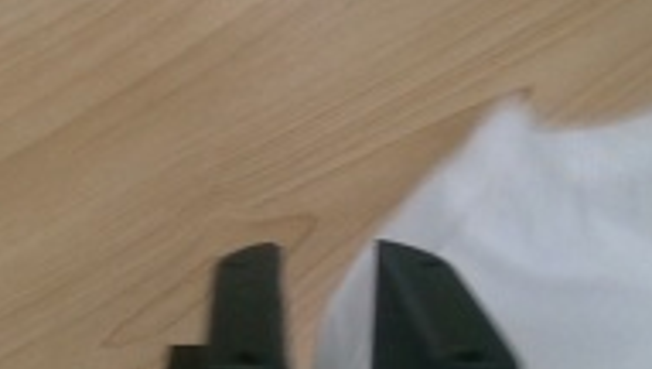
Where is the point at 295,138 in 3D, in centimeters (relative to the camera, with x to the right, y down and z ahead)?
(-0.9, -1.2, 20.5)

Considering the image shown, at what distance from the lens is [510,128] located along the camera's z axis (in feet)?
0.68

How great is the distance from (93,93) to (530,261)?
12.8cm

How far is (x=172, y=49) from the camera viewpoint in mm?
221

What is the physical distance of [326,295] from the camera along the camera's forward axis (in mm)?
181

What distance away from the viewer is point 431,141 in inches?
8.06

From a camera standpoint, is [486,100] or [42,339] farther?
[486,100]

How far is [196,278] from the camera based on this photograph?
0.18 metres

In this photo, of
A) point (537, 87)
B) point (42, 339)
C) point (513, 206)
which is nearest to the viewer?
point (42, 339)

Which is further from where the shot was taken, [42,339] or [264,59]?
[264,59]

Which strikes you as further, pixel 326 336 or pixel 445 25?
pixel 445 25

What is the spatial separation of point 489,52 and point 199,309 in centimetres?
11.1

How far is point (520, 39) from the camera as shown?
22.4 centimetres

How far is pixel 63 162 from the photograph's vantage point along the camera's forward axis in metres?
0.20

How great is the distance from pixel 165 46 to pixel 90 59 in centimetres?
2.3

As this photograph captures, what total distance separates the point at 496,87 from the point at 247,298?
0.14m

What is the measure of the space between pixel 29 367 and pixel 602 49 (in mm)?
177

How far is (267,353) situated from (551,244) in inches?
5.14

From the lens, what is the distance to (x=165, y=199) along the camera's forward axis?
0.636 feet

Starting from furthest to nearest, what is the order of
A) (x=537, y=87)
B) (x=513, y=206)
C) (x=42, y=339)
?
1. (x=537, y=87)
2. (x=513, y=206)
3. (x=42, y=339)

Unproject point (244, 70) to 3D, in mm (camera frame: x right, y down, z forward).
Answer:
(-24, -33, 217)

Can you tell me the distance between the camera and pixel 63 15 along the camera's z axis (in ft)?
0.74

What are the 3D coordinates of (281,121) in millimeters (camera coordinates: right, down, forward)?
(-13, -17, 208)
